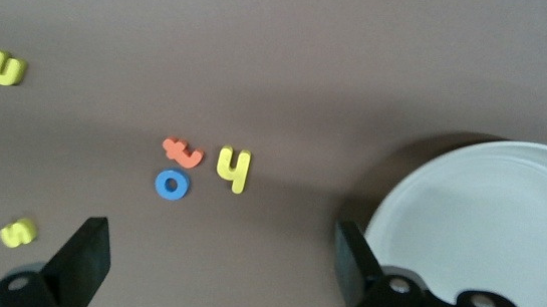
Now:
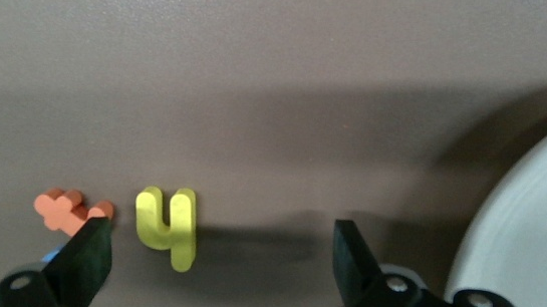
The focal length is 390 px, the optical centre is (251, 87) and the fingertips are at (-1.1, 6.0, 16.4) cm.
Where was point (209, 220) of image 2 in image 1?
[256, 169]
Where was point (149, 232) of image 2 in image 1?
[223, 169]
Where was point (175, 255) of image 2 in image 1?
[235, 184]
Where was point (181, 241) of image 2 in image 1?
[239, 177]
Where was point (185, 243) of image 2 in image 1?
[241, 178]
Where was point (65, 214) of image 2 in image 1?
[179, 151]
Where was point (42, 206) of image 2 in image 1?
[167, 145]
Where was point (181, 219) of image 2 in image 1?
[242, 166]
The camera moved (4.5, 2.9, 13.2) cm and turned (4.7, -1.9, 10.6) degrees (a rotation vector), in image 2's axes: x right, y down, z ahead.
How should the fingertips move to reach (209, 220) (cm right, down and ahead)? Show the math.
In image 1: (256, 169)
Lens distortion: small
Without the rotation = (256, 169) rotated by (-4.7, 1.9, -10.6) degrees = (287, 199)
Parallax in x = 287 - 209 = 78 px
Pixels from centre = 287 - 251 = 36 px
Depth = (focal length * move right - pixels from centre * move ahead) / parallax = (390 * 4.5 - 36 * 13.2) / 78 = (1755 - 475.2) / 78 = 1279.8 / 78 = 16.4 cm
Right of the camera = (x - centre x) * depth / focal length = (209 - 251) * 16.4 / 390 = -1.8 cm
Down from the camera = (y - centre y) * depth / focal length = (220 - 87) * 16.4 / 390 = 5.6 cm
From the fingertips = (right, down, depth) - fingertips = (-1.8, 5.6, 16.4) - (-1.1, 6.0, 16.4) = (-0.7, -0.4, 0.0) cm
Between the fingers? yes
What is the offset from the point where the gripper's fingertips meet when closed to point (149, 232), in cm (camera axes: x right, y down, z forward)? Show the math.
In image 1: (223, 169)
Lens distortion: small
Without the rotation = (223, 169) rotated by (-4.7, 1.9, -10.6) degrees = (254, 205)
Parallax in x = 254 - 149 = 105 px
Pixels from centre = 254 - 251 = 3 px
Depth = (focal length * move right - pixels from centre * move ahead) / parallax = (390 * 4.5 - 3 * 13.2) / 105 = (1755 - 39.6) / 105 = 1715.4 / 105 = 16.3 cm
Right of the camera = (x - centre x) * depth / focal length = (149 - 251) * 16.3 / 390 = -4.3 cm
Down from the camera = (y - centre y) * depth / focal length = (232 - 87) * 16.3 / 390 = 6.1 cm
From the fingertips = (right, down, depth) - fingertips = (-4.3, 6.1, 16.3) - (-1.1, 6.0, 16.4) = (-3.2, 0.1, -0.1) cm
Between the fingers? maybe
